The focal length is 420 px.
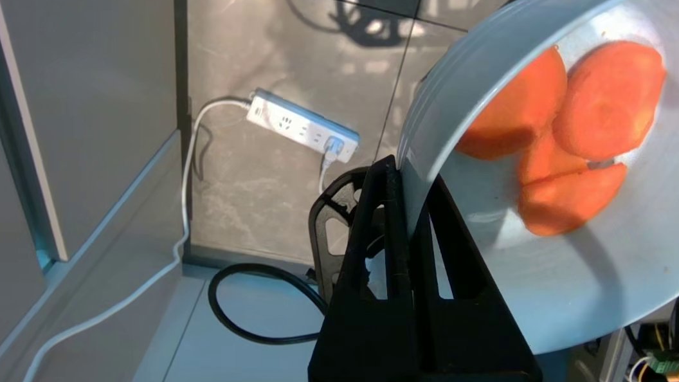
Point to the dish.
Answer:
(628, 211)

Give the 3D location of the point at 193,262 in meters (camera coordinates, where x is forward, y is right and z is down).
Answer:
(1.030, -0.352, 0.174)

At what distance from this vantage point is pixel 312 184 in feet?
2.911

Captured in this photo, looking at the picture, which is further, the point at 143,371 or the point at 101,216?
the point at 143,371

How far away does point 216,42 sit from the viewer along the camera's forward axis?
72.8 cm

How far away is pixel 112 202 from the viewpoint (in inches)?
21.04

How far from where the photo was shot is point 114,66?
47.6 centimetres

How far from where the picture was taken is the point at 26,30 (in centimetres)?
33.5

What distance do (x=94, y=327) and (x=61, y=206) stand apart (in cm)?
18.7

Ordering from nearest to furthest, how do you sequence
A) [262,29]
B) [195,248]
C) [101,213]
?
1. [101,213]
2. [262,29]
3. [195,248]

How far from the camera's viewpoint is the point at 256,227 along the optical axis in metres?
0.971

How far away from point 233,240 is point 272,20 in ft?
1.695

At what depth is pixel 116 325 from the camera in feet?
1.965

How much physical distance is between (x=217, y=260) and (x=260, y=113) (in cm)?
44.2

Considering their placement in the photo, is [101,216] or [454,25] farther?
[454,25]

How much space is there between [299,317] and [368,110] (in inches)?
18.67

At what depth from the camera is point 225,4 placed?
691 mm

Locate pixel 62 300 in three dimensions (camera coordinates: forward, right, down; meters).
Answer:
(0.452, -0.290, 0.115)
